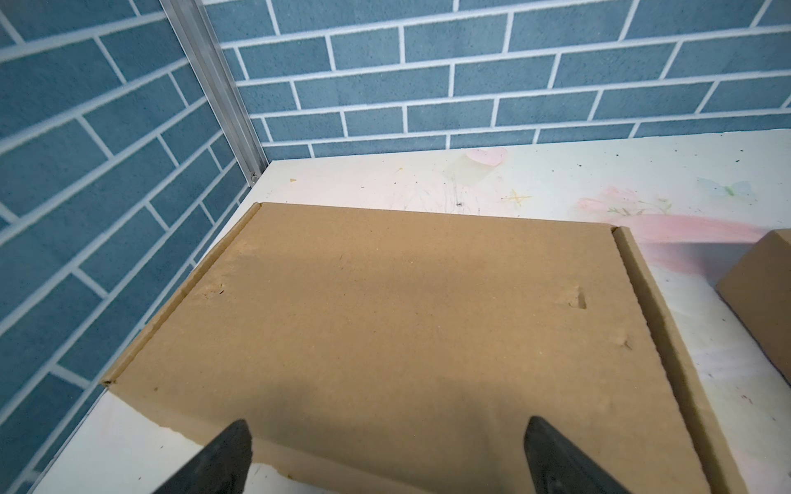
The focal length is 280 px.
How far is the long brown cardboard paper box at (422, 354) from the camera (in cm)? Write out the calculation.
Actual span ≈ 28.9 cm
Edges: (137, 337), (695, 372)
Span in pixels = sqrt((695 - 137)^2 + (372 - 337)^2) = 559 px
Depth = focal length * actual span / span in pixels = 280 * 28.9 / 559 = 14.5 cm
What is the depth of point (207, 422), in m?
0.13
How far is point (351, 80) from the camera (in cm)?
38.1
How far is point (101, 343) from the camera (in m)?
0.26
